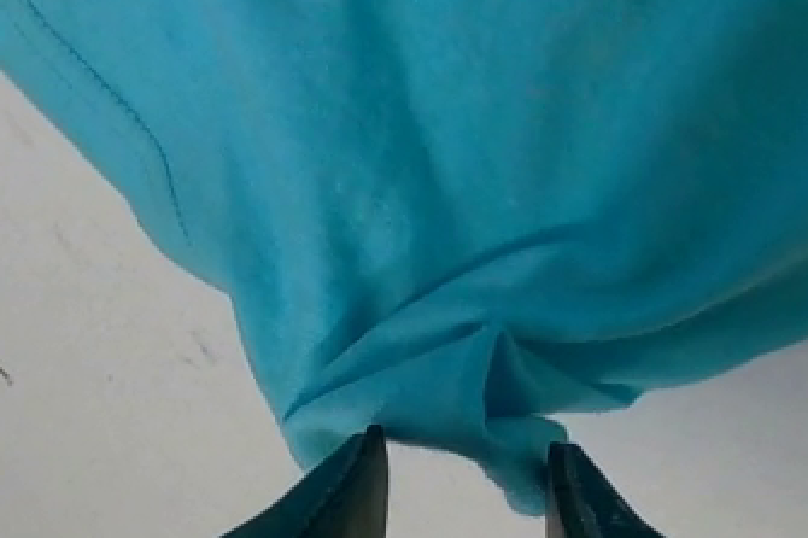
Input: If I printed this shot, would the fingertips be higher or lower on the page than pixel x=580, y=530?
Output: Higher.
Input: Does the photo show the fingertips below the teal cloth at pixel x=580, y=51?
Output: Yes.
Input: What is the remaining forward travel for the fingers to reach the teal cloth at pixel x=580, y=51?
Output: 0.042 m.
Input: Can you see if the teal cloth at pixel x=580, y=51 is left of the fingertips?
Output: No.
